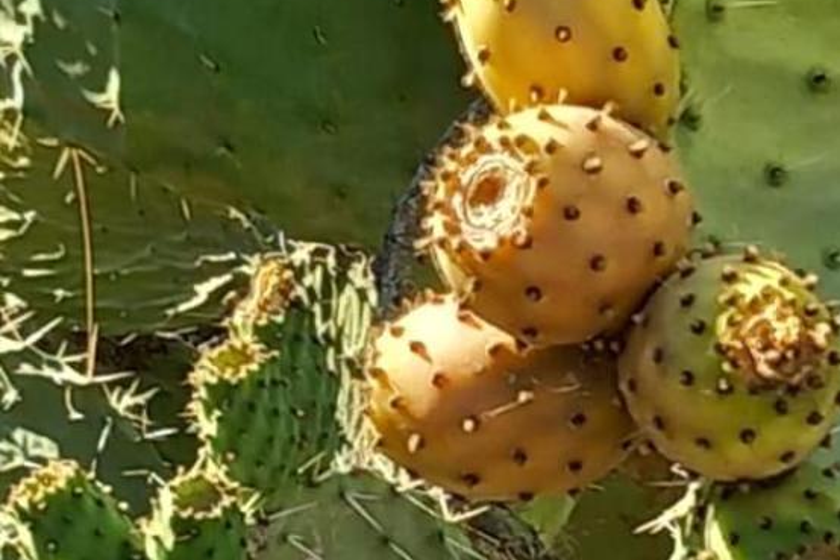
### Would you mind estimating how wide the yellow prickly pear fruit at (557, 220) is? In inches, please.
The breadth of the yellow prickly pear fruit at (557, 220) is about 2.1 in.

